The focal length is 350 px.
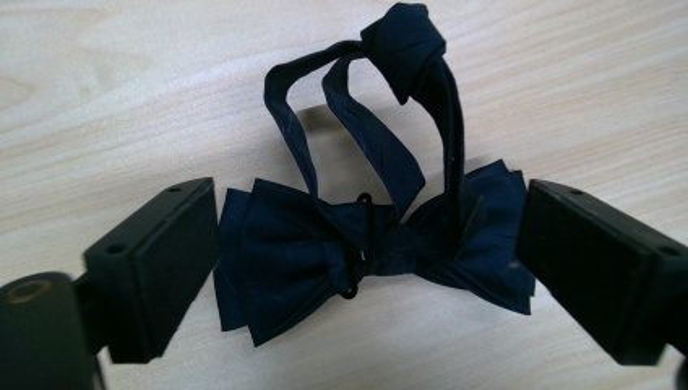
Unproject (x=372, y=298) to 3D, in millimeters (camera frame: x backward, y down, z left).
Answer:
(-133, 39, -11)

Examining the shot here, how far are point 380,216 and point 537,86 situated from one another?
88 mm

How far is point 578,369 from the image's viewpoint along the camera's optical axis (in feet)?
0.453

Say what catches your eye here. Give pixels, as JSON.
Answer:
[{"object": "navy bow tie", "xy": [325, 260]}]

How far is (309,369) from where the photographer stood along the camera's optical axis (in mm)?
129

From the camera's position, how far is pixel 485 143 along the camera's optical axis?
141 millimetres

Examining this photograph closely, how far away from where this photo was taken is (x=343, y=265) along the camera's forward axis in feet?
0.380

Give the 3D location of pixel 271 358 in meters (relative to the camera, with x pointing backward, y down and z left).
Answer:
(-0.128, 0.059, 0.026)

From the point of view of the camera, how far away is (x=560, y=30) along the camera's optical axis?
0.147 metres

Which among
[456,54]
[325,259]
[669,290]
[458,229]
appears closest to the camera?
[669,290]

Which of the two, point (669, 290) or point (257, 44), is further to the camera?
point (257, 44)

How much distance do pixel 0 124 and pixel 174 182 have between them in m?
0.064

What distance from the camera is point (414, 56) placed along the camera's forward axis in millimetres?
92

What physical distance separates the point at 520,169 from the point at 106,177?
0.515 feet

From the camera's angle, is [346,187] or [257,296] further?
[346,187]

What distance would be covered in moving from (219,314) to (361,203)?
2.39 inches

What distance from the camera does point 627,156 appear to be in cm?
14.6

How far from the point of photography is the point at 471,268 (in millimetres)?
127
